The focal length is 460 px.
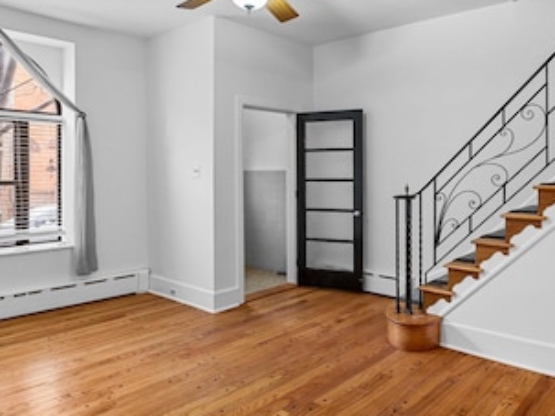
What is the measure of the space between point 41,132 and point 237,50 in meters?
2.29

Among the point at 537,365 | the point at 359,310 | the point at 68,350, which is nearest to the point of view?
the point at 537,365

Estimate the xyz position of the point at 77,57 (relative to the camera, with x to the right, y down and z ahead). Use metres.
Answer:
(-2.10, -1.63, 5.02)

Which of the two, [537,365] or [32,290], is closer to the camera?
[537,365]

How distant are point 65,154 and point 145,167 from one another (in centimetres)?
85

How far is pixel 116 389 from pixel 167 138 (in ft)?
9.38

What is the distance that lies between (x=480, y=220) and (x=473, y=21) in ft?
6.54

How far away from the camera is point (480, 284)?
11.0ft

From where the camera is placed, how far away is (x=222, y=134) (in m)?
4.72

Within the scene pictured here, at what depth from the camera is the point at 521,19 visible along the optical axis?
3.92 metres

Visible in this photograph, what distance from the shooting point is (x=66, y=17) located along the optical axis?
4740mm

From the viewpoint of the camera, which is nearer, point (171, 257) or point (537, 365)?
point (537, 365)

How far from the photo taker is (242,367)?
3427 millimetres

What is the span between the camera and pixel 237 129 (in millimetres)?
4841

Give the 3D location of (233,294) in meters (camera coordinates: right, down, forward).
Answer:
(-0.42, 0.87, 4.90)

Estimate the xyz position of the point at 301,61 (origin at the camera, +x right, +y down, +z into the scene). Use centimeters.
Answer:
(32, -182, 548)

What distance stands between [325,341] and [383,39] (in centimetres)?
331

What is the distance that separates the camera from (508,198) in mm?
4097

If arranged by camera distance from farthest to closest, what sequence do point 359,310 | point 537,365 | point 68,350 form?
point 359,310, point 68,350, point 537,365

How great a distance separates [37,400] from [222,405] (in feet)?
3.87

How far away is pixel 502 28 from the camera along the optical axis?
404 centimetres

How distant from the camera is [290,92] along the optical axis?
5.39 metres

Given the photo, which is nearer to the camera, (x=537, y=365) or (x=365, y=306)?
(x=537, y=365)
